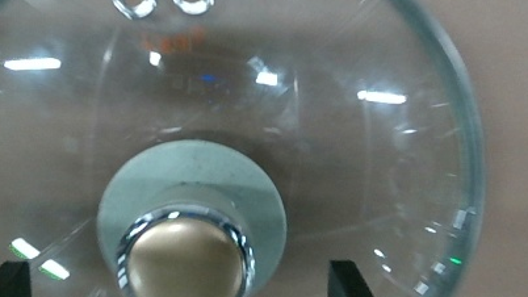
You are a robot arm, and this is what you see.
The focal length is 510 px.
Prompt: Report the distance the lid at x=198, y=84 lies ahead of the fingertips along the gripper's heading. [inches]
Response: approx. 1.7 in

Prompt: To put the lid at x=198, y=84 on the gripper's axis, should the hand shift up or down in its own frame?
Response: up

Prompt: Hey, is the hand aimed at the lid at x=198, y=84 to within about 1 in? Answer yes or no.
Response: no

